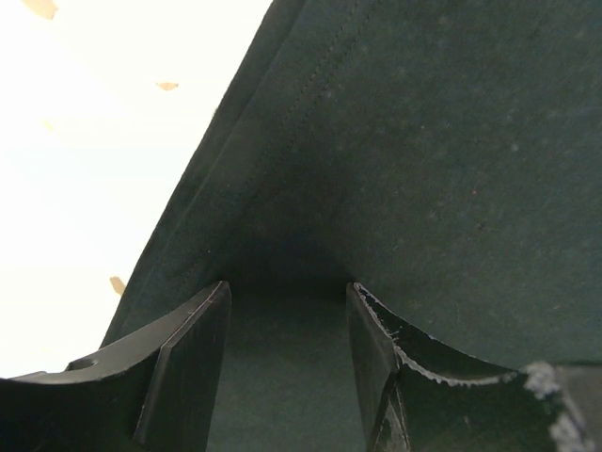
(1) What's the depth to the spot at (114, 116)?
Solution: Its depth is about 4.8 in.
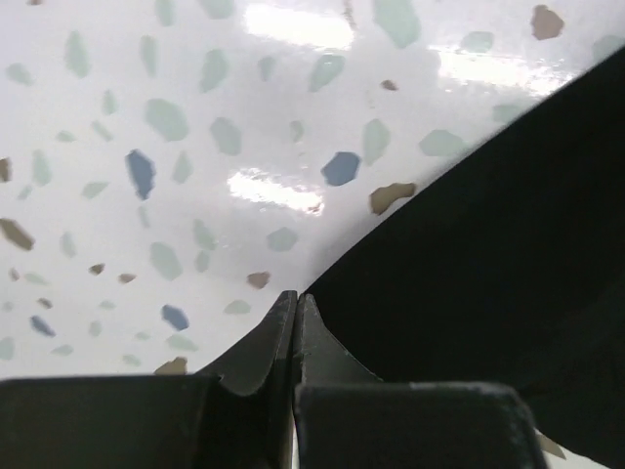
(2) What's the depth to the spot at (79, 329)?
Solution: Its depth is about 8.2 in.
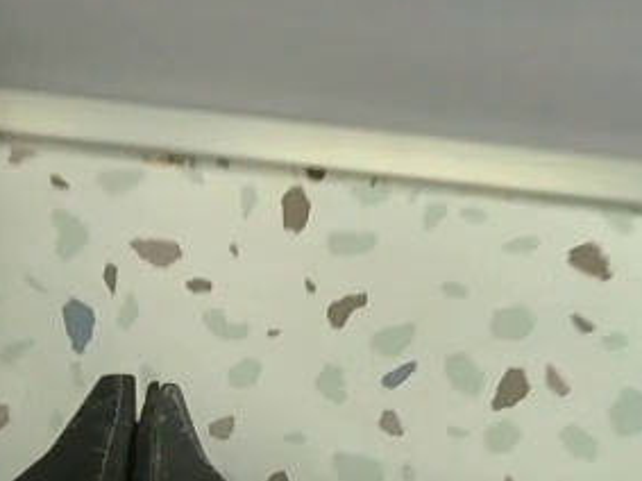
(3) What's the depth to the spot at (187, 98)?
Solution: Its depth is about 15.4 in.
